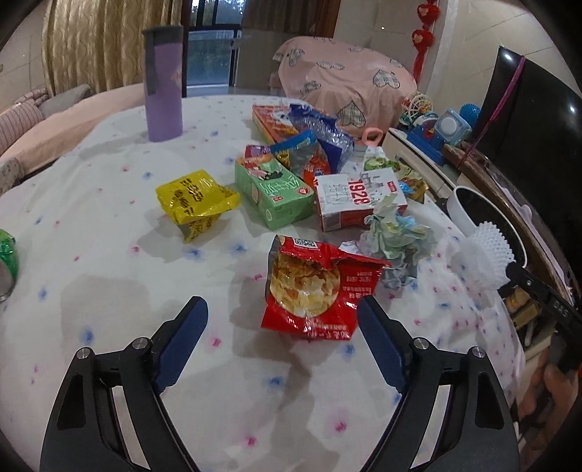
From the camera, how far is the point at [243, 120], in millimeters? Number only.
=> 396
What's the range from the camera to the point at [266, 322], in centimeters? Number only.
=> 12.3
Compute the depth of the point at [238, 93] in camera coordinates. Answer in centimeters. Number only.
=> 266.4
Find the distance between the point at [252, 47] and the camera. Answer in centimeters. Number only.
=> 242.5
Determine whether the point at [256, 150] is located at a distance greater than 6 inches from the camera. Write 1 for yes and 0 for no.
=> 1
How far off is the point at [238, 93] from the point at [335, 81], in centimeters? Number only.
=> 198.5
